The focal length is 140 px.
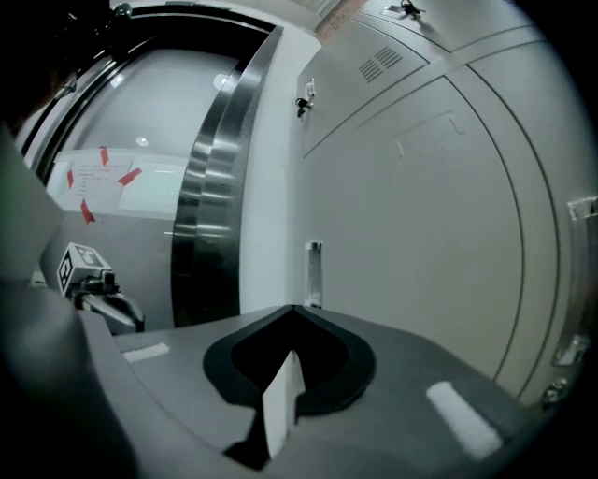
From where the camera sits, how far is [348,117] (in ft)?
0.547

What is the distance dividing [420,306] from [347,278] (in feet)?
0.276

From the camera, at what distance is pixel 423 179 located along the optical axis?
9.3 cm

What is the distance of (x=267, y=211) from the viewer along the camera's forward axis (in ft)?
0.916

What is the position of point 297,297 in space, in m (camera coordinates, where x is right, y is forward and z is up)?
(-0.003, 0.246, -0.111)

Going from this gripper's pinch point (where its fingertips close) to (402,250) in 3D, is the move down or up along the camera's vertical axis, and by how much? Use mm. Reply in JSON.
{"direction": "up", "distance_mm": 41}

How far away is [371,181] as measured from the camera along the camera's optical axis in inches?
5.51

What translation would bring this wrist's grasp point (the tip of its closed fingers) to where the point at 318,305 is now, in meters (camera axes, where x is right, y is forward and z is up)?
(0.035, 0.093, -0.049)

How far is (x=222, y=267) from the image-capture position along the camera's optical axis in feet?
0.744

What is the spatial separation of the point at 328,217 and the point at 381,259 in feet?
0.314

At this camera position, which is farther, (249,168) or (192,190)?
(192,190)

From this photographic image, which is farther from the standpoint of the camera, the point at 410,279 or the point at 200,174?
the point at 200,174

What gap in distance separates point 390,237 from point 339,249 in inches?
2.63

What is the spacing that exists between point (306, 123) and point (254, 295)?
38.0 cm

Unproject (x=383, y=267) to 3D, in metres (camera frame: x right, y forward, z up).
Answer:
(0.082, 0.124, -0.029)

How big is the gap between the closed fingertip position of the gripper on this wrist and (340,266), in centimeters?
9.0

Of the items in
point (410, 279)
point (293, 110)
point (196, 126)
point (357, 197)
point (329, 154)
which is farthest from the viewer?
point (196, 126)

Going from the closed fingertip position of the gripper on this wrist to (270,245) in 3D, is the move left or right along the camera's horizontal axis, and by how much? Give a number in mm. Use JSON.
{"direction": "left", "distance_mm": 50}

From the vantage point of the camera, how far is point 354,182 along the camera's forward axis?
0.525 ft

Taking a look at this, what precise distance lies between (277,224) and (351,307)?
0.666 feet

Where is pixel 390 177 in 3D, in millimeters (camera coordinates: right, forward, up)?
(91, 121, 60)

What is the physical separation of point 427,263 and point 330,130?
9.27 inches

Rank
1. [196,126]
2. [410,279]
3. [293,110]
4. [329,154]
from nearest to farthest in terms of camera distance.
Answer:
[410,279] → [329,154] → [293,110] → [196,126]

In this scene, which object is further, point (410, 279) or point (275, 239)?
point (275, 239)

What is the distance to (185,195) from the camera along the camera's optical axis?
352 mm

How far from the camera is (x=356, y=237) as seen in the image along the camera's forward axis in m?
0.155

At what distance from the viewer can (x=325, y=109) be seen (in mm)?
213
